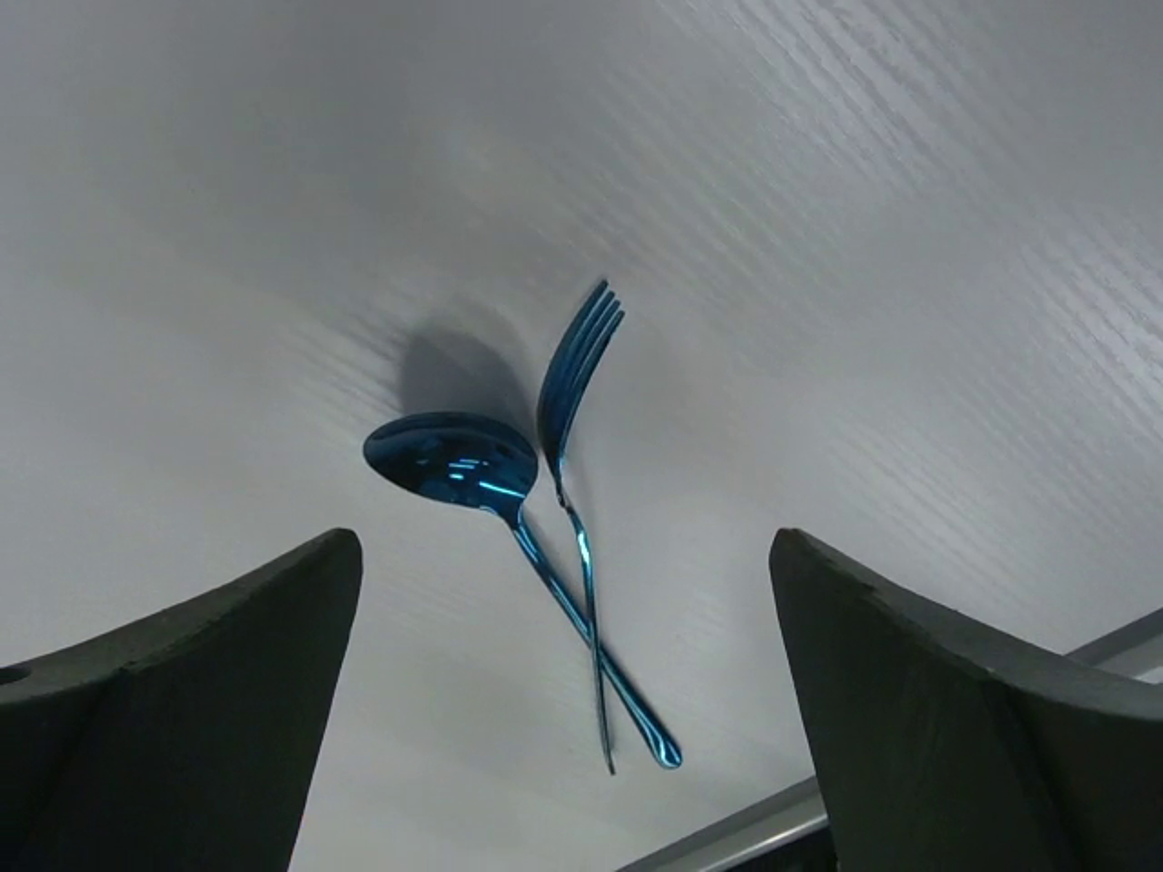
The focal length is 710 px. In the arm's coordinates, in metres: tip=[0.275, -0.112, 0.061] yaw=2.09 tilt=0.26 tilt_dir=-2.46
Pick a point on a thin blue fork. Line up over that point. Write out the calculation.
Thin blue fork: at (587, 336)
Where the gripper would land: (573, 416)
Offset right in the image: about 0.003 m
Offset up in the image: about 0.022 m
Image right, in the arm's axes = (cos(yaw), sin(yaw)) = (cos(2.09), sin(2.09)) = (-0.496, 0.868)
Image up, in the arm's axes = (-sin(yaw), cos(yaw)) = (-0.868, -0.496)
Move = offset right * image right + offset up * image up = 0.003 * (-0.496, 0.868) + 0.022 * (-0.868, -0.496) = (-0.021, -0.008) m
New position = tip + move = (0.275, -0.112) + (-0.021, -0.008) = (0.254, -0.120) m
Distance to move = sqrt((-0.021)^2 + (-0.008)^2) = 0.022 m
Lined up before moving (within 0.02 m)? 0.022 >= 0.02, so no
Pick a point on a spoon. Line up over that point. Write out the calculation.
Spoon: at (462, 458)
Where the gripper would land: (573, 416)
Offset right in the image: about -0.027 m
Offset up in the image: about -0.002 m
Image right, in the arm's axes = (cos(yaw), sin(yaw)) = (cos(2.09), sin(2.09)) = (-0.496, 0.868)
Image up, in the arm's axes = (-sin(yaw), cos(yaw)) = (-0.868, -0.496)
Move = offset right * image right + offset up * image up = -0.027 * (-0.496, 0.868) + (-0.002) * (-0.868, -0.496) = (0.015, -0.022) m
New position = tip + move = (0.275, -0.112) + (0.015, -0.022) = (0.290, -0.134) m
Distance to move = sqrt(0.015^2 + (-0.022)^2) = 0.027 m
Lined up before moving (within 0.02 m)? 0.027 >= 0.02, so no
